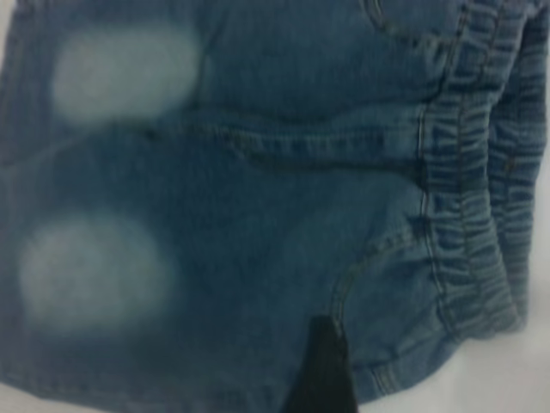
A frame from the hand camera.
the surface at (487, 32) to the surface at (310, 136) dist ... 13.8 centimeters
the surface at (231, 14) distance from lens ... 44.5 centimeters
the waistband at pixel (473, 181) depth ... 34.1 centimeters
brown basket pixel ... not in frame
